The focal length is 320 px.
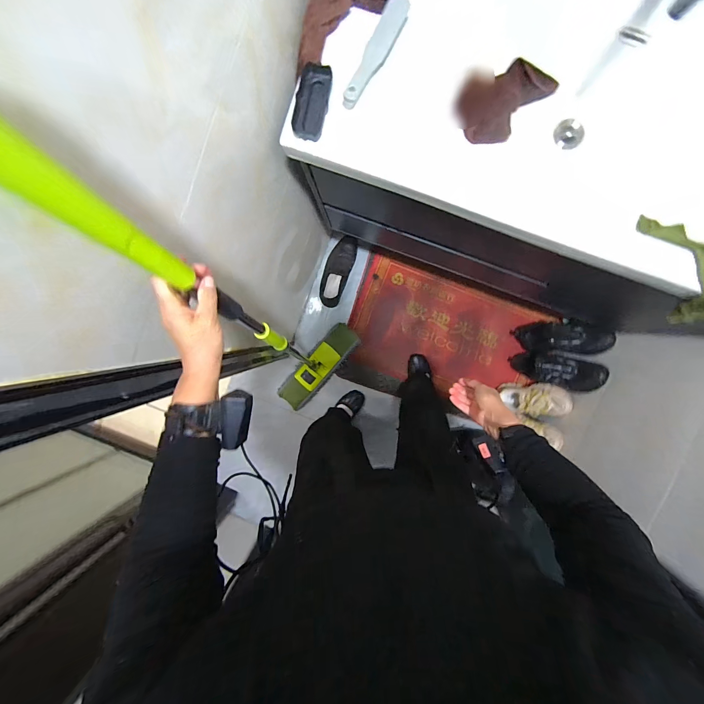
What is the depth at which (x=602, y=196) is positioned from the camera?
672 millimetres

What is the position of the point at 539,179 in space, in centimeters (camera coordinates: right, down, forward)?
(42.8, -39.3, 72.1)

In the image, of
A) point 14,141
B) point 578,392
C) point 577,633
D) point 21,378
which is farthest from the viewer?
point 578,392

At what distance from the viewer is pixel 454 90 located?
68.4 cm

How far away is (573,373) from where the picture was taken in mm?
1082

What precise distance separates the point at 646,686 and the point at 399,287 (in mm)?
1146

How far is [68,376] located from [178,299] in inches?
6.10

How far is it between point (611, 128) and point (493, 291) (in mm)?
649

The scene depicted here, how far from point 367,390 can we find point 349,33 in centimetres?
108.1

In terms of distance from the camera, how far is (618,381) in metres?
0.960

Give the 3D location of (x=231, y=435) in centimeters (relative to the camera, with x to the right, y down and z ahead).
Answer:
(-14.4, 10.0, 37.6)

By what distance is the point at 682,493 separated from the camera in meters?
0.690

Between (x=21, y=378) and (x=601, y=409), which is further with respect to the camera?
(x=601, y=409)

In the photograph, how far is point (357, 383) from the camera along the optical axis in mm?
1347

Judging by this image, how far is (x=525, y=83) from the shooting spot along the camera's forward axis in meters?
0.640

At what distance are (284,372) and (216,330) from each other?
103.5cm

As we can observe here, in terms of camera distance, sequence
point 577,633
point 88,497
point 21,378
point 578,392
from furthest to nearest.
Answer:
1. point 88,497
2. point 578,392
3. point 577,633
4. point 21,378

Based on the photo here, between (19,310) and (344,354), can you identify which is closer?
(19,310)

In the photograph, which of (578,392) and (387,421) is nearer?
(578,392)

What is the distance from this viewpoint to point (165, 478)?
35.3 cm

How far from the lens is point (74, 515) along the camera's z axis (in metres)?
1.230

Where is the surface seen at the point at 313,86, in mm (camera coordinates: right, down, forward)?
(-64, -440, 524)

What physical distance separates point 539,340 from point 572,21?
848 millimetres
